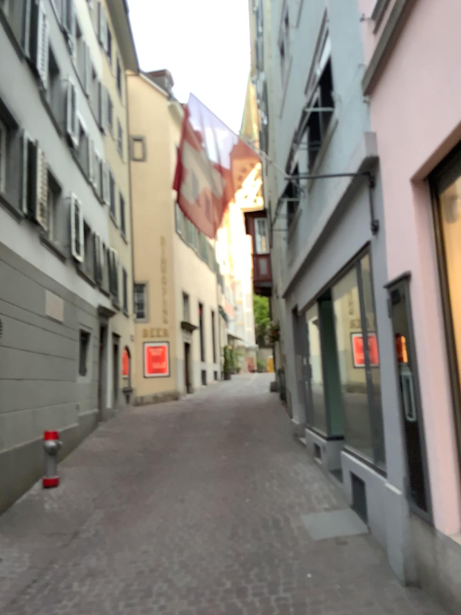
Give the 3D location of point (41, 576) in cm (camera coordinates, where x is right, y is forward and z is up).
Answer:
(-158, 417, -224)

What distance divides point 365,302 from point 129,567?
9.71 ft

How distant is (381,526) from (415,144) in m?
2.79

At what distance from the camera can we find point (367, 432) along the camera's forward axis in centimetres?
450

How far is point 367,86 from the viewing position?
403 cm

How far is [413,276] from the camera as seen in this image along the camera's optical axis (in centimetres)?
316

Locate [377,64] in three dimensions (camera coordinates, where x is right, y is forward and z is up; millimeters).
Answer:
(1093, 3783, 1808)

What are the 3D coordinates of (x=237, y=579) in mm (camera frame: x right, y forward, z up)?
(46, 3740, -2028)

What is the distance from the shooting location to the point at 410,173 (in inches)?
120

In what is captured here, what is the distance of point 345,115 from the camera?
14.8ft

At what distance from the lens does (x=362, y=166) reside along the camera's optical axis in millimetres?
4160

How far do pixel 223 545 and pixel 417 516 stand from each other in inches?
75.4

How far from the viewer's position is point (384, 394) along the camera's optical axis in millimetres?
3764

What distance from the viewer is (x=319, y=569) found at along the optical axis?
3.74 metres

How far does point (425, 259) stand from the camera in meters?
3.07
